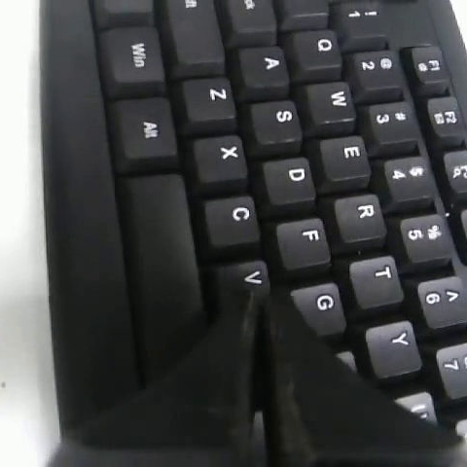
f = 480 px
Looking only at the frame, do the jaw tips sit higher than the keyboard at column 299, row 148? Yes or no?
No
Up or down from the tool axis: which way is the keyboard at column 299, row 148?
Up
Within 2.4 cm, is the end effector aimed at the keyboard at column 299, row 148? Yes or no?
No
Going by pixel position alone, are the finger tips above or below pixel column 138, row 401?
Above
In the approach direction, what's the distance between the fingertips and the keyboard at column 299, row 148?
1.7 in
